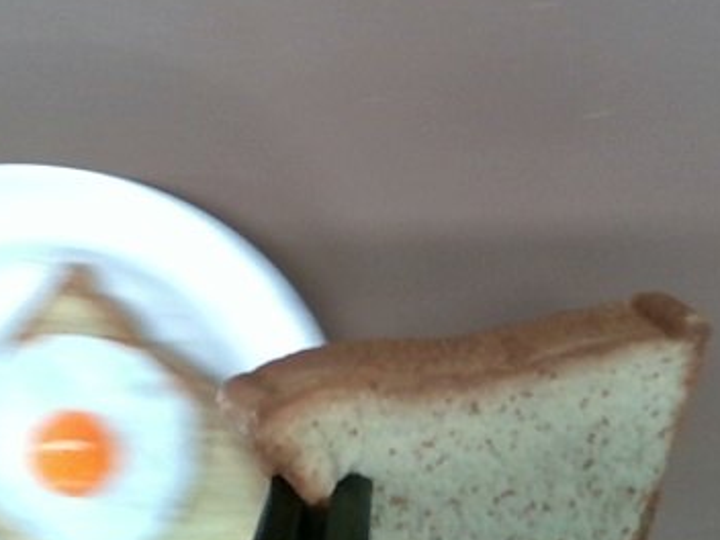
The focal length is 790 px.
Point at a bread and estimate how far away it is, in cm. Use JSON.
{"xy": [514, 444], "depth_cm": 17.6}
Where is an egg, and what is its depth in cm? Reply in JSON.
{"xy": [76, 430], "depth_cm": 32.6}
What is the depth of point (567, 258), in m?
0.346
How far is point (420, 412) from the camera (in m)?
0.165
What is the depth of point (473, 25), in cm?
31.8
